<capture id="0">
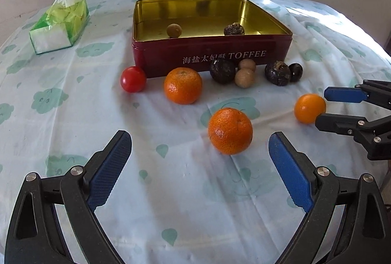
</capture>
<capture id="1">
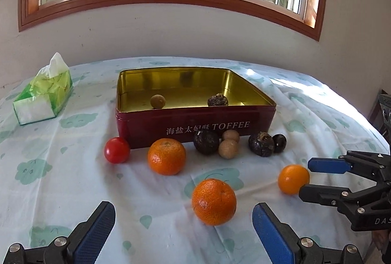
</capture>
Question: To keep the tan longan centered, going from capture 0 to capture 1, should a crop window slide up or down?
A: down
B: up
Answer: A

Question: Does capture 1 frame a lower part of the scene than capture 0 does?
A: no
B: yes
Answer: A

